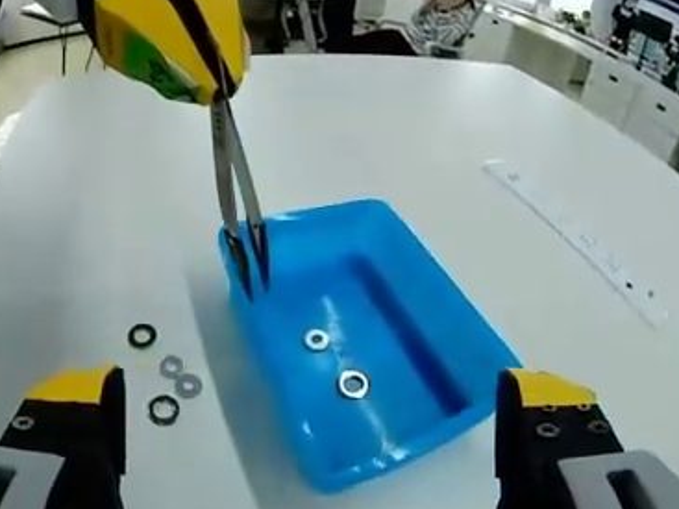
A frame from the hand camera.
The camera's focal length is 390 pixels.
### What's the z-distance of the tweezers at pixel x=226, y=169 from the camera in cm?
Somewhere near 12.5 centimetres.

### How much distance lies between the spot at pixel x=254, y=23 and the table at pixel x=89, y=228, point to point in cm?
I get 264.9 centimetres.

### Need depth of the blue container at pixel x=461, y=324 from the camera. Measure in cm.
About 22.4 centimetres from the camera.

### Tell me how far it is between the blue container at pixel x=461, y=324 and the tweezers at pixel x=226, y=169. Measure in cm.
Around 16.4 centimetres, point to point.

